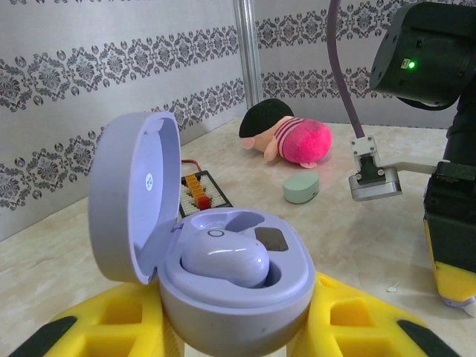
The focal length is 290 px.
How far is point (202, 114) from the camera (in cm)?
73.0
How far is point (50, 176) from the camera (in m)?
0.471
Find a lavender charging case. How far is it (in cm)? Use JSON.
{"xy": [224, 319], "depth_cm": 6.0}
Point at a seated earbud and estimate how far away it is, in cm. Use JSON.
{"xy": [233, 256], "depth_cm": 6.8}
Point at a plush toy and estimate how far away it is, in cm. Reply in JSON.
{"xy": [271, 130], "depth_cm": 52.1}
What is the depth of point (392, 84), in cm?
23.0
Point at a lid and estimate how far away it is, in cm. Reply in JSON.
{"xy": [121, 249], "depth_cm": 6.2}
